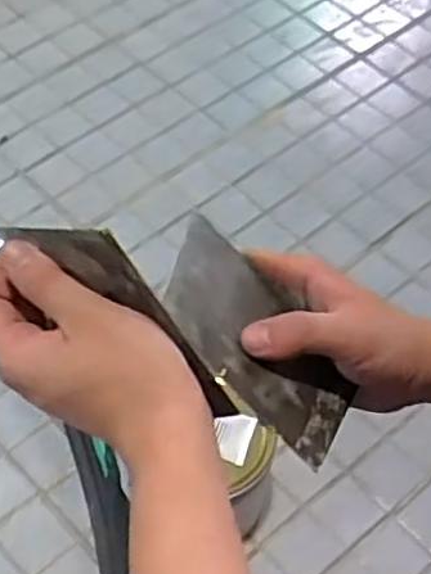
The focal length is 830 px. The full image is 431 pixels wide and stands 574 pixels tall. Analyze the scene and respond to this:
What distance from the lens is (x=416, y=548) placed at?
101.8cm

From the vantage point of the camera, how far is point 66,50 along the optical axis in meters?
1.699

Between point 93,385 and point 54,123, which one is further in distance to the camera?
point 54,123

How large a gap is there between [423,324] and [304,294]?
70 millimetres

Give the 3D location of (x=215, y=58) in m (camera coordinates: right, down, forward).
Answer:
(0.000, -0.438, 1.702)

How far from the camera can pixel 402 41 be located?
1826mm

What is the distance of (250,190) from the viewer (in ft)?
4.744

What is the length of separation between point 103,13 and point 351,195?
670 mm

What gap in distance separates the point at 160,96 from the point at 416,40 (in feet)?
1.957

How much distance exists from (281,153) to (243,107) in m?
0.136

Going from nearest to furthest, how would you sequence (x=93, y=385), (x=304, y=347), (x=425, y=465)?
(x=93, y=385) < (x=304, y=347) < (x=425, y=465)

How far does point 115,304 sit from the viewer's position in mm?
399

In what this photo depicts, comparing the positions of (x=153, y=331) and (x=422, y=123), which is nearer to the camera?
(x=153, y=331)

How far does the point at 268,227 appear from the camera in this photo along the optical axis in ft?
4.576

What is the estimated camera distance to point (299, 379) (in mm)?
444

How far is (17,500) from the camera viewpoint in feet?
3.268

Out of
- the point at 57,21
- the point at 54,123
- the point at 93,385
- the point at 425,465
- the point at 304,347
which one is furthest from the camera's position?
the point at 57,21

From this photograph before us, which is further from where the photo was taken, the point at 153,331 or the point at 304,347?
the point at 304,347

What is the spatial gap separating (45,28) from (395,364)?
1.439m

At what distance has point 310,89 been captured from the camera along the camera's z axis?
5.516 ft

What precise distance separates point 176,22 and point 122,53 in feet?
0.538

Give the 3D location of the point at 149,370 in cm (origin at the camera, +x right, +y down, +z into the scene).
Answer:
(-3.0, 3.9, 38.0)

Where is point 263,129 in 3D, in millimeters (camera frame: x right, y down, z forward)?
(86, -281, 1565)
